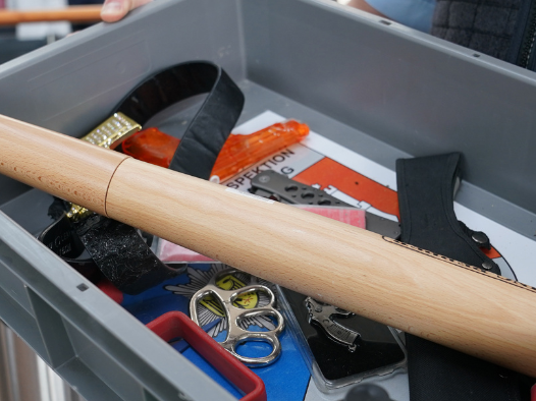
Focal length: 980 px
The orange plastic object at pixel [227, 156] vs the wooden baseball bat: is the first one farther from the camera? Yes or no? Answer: Yes
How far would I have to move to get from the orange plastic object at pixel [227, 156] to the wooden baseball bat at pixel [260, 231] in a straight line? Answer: Approximately 26.8 cm
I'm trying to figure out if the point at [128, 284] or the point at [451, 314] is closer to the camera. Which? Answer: The point at [451, 314]
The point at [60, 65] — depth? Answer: Approximately 84.0 cm
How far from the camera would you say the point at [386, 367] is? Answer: Approximately 64.9 cm
